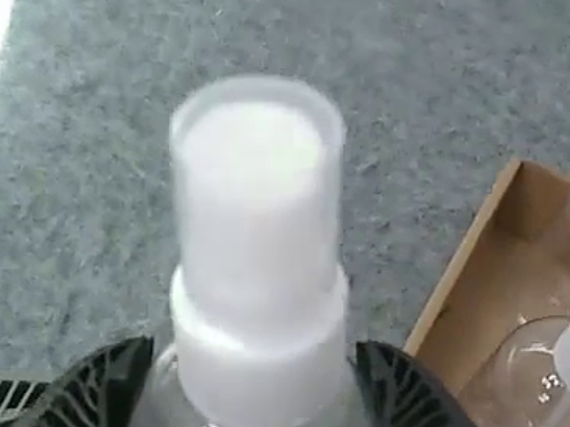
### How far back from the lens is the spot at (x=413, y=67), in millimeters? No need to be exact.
378 mm

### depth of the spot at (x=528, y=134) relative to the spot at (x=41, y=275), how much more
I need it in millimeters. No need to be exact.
48 mm

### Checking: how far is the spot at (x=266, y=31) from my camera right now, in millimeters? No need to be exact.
389 mm

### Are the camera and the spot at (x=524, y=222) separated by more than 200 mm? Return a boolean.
true

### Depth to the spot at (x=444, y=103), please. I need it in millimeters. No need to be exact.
367 mm

